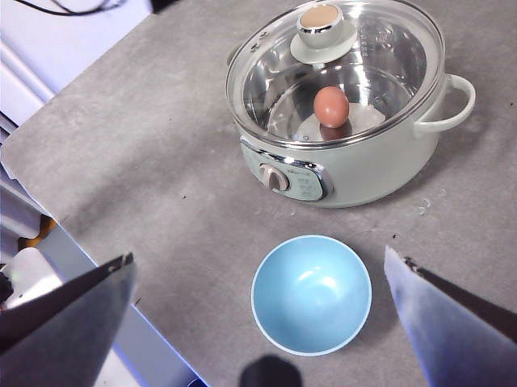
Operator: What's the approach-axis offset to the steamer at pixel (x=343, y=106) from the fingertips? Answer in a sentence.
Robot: The steamer at pixel (x=343, y=106) is 33.3 centimetres ahead.
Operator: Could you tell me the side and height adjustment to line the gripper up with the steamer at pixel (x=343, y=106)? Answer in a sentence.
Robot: Move the gripper 9.6 centimetres to the right and 1.1 centimetres up.
